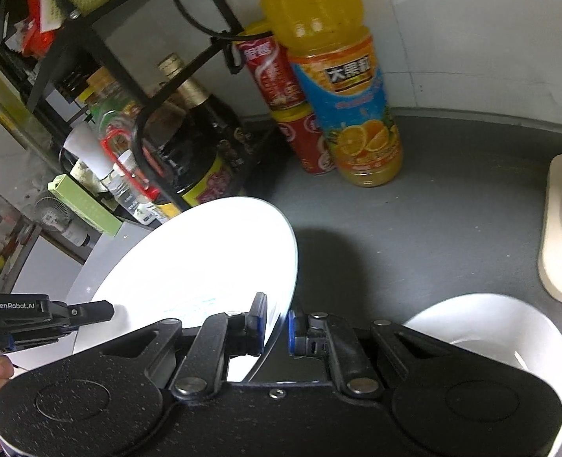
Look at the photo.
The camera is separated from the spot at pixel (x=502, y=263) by 8.0 inches.
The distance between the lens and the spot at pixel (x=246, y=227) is 7.6 inches.
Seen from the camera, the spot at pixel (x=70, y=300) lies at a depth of 19.0 inches.
